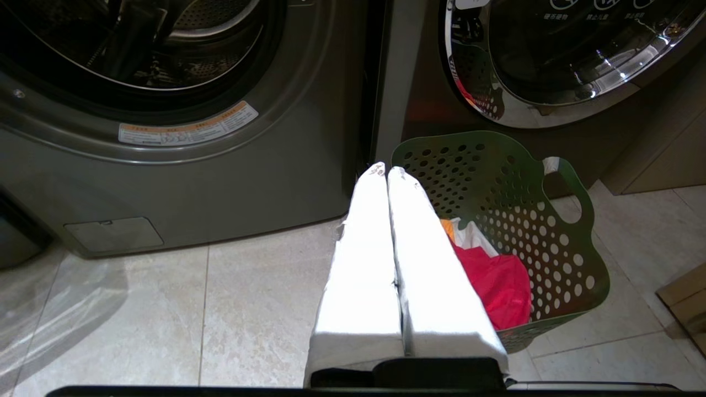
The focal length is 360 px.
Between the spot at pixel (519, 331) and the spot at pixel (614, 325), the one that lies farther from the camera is the spot at pixel (614, 325).
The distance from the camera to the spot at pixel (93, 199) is 0.671 metres.
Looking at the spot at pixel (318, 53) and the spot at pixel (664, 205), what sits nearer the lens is the spot at pixel (318, 53).
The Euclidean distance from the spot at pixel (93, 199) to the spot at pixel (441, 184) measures 0.701 metres.
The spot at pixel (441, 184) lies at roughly 0.797 metres from the camera.
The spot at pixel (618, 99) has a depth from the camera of 0.714 metres.
